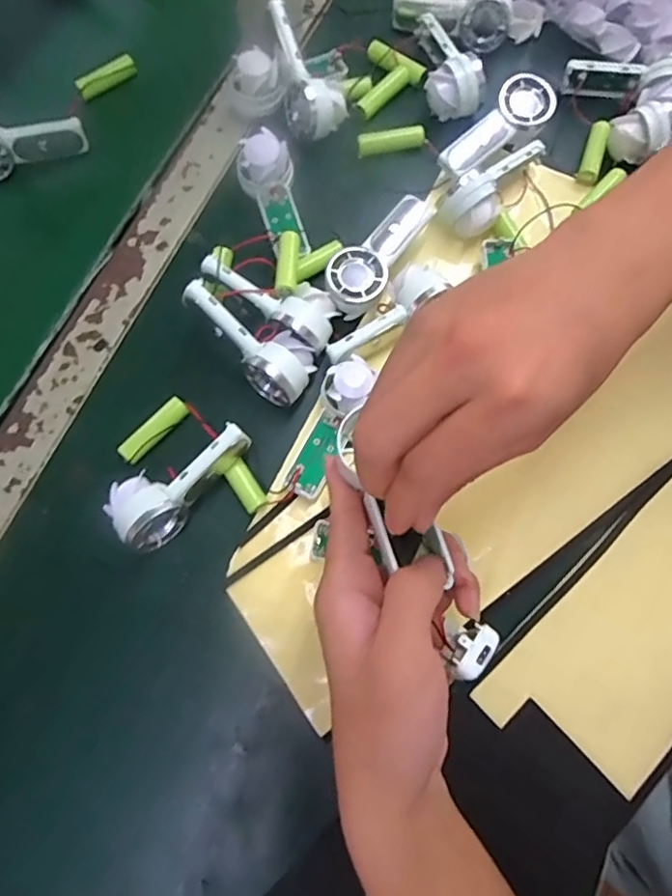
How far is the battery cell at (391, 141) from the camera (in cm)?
42.6
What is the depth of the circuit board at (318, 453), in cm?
35.4
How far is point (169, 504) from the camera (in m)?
0.327
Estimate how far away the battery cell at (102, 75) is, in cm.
44.9
